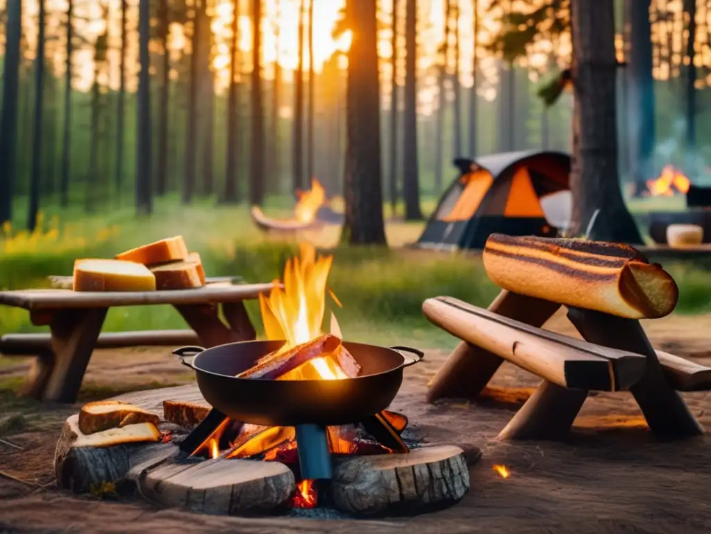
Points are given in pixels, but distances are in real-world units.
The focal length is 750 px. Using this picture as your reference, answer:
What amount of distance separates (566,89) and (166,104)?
84.9 feet

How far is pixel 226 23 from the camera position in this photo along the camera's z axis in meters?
30.9

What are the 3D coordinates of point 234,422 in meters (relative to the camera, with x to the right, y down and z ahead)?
(-0.55, 0.71, 3.43)

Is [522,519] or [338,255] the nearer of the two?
[522,519]

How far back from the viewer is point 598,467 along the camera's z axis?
11.7 ft

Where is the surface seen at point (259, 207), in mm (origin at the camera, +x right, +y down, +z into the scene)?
(-3337, -2060, 26062)

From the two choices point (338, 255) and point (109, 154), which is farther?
point (109, 154)

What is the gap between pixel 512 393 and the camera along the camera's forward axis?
518cm

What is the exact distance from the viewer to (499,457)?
368 cm

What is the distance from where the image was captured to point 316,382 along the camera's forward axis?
2.90m

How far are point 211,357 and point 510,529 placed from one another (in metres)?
1.54

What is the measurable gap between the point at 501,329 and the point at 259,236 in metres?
12.5

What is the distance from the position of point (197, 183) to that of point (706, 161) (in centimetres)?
3332

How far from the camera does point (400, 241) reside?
16094 millimetres

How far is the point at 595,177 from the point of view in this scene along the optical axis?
34.1 feet

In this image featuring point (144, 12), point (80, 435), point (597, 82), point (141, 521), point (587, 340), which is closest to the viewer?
point (141, 521)

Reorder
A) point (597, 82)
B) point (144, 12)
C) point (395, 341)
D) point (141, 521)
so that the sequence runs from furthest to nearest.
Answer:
1. point (144, 12)
2. point (597, 82)
3. point (395, 341)
4. point (141, 521)

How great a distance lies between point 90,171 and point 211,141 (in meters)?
10.7

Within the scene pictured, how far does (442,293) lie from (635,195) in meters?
21.3

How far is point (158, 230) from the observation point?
17.3 meters

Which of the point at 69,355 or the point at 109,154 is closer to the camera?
the point at 69,355

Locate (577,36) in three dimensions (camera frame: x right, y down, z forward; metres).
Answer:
(3.00, -3.12, 10.16)

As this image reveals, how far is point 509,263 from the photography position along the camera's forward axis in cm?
443
